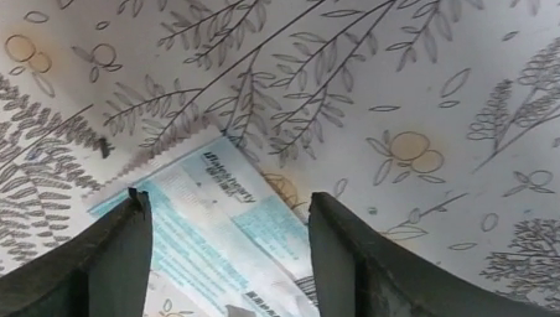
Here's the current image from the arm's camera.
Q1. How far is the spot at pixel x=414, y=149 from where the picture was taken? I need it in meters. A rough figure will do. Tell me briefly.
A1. The spot at pixel x=414, y=149 sits 0.15 meters from the camera.

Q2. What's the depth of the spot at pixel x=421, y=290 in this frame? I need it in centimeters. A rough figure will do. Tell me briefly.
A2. From where the picture was taken, the spot at pixel x=421, y=290 is about 8 centimeters away.

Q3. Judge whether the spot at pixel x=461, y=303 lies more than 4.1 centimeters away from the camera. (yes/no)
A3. yes

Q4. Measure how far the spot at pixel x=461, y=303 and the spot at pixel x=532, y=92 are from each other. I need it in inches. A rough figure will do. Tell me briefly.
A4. distance from the spot at pixel x=461, y=303 to the spot at pixel x=532, y=92 is roughly 3 inches

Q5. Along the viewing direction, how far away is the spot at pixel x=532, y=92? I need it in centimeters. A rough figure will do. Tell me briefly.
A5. Seen from the camera, the spot at pixel x=532, y=92 lies at a depth of 14 centimeters.

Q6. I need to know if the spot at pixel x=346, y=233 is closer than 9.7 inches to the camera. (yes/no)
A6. yes

